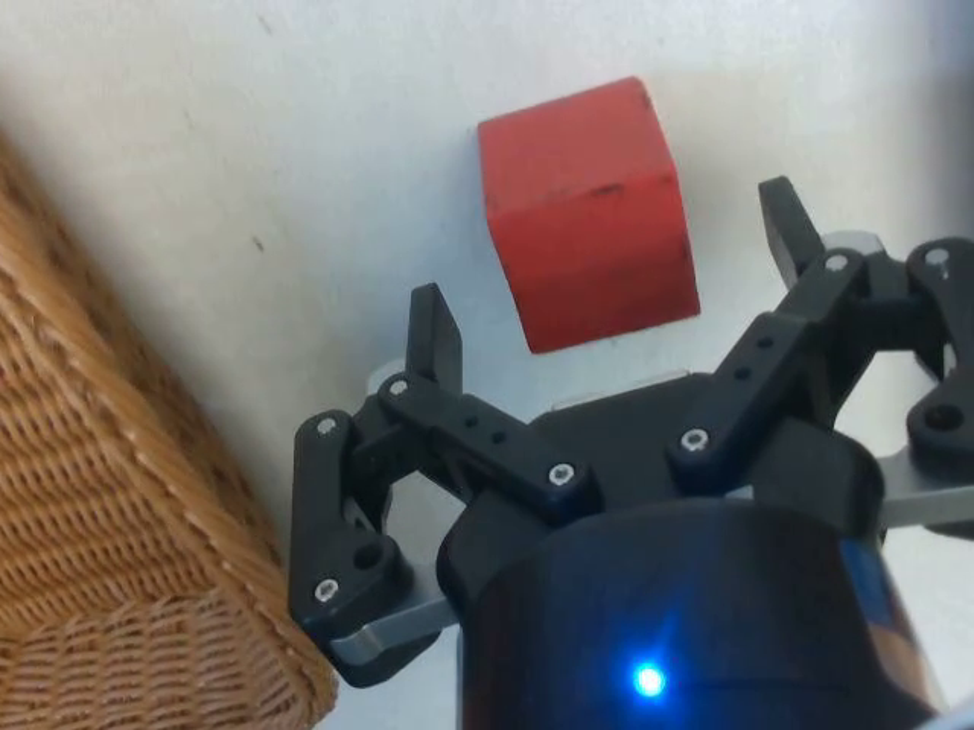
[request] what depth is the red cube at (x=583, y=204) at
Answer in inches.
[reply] ~8.9 in.
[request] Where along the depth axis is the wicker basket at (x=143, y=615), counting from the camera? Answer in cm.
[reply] ~39.7 cm.
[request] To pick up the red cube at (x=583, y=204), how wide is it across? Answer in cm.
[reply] ~4.7 cm.
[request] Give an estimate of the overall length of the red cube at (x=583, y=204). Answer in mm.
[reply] ~67 mm.
